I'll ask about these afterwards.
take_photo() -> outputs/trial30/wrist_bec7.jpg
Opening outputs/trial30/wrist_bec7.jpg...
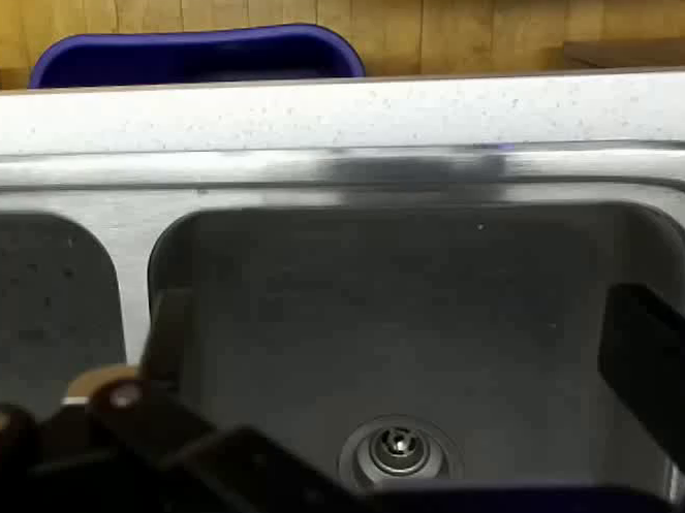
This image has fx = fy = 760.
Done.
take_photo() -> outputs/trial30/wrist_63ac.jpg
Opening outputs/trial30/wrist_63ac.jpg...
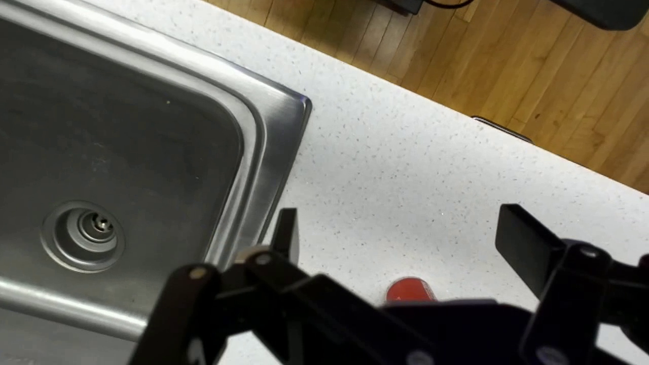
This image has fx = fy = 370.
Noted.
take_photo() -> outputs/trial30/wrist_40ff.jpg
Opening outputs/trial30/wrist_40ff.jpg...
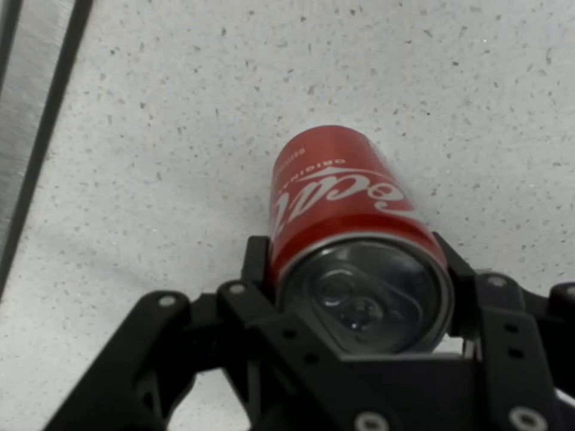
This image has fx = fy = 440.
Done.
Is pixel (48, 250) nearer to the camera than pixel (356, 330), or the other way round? Pixel (356, 330) is nearer the lens.
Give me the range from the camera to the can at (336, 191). Looks like 146 millimeters.
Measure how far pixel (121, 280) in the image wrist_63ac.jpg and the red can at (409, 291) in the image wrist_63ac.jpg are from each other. I get 409 millimeters.
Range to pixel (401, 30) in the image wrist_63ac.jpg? Approximately 1163 millimeters.
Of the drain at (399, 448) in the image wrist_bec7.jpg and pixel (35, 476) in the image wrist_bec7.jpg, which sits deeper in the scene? The drain at (399, 448) in the image wrist_bec7.jpg sits farther back.
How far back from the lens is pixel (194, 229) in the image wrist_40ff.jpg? 234 millimeters or so.
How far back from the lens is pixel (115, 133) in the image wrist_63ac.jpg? I'd say 477 millimeters.
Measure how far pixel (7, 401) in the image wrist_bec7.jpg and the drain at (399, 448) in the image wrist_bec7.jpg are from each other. That's roughly 360 millimeters.
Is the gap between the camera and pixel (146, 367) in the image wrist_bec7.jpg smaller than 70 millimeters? No
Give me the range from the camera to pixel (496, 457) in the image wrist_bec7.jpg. Roughly 679 millimeters.
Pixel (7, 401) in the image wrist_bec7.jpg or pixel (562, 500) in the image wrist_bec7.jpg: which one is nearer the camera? It's pixel (562, 500) in the image wrist_bec7.jpg.
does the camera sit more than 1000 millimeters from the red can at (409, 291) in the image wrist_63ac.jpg No
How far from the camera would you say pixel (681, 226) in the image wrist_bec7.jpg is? It's about 496 millimeters away.
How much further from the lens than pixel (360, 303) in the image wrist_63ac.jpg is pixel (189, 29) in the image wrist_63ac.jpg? Roughly 257 millimeters.
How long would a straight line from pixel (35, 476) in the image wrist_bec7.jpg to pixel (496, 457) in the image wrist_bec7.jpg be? About 617 millimeters, straight-line.
